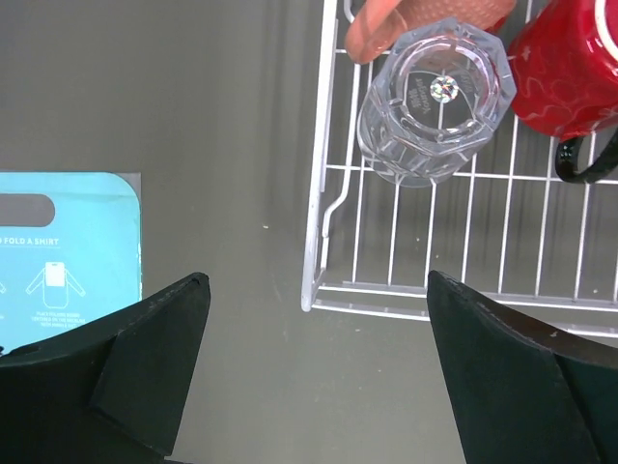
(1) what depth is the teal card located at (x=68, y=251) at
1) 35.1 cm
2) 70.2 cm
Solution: 1
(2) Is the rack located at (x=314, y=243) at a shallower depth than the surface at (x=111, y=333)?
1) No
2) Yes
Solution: 1
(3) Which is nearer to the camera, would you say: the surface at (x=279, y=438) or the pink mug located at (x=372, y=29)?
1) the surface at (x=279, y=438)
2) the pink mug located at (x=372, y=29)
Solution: 2
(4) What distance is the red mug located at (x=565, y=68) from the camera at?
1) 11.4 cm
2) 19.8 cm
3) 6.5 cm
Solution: 2
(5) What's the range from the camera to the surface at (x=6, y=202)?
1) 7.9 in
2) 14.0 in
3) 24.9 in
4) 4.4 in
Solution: 2
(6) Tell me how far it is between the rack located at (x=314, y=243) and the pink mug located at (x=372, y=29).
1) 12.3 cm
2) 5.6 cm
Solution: 1
